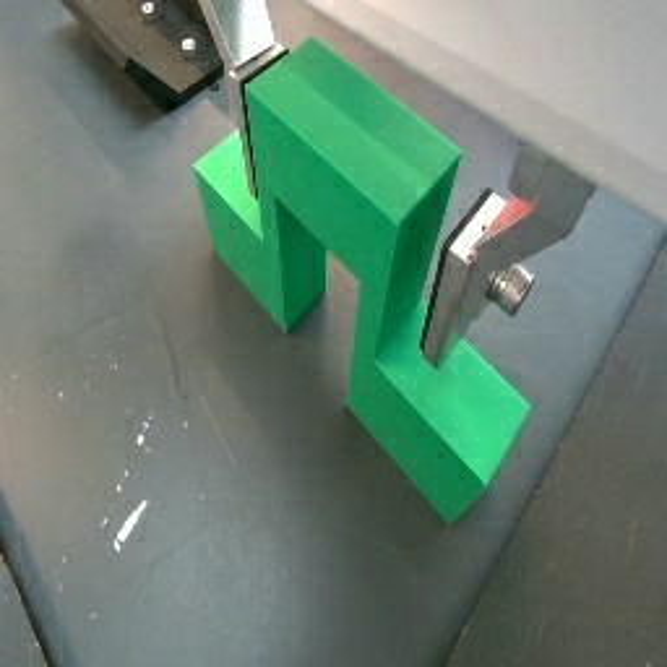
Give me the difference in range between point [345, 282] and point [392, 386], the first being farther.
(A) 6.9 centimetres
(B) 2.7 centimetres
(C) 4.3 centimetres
A

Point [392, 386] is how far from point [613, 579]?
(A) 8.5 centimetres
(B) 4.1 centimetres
A

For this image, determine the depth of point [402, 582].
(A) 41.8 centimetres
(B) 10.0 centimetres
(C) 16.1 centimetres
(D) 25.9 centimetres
C

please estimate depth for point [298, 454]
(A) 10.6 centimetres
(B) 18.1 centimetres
B

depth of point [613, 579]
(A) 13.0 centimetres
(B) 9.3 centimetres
A

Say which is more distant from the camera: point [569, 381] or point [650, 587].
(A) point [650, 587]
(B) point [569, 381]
B

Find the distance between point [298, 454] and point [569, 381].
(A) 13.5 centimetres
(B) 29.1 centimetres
A

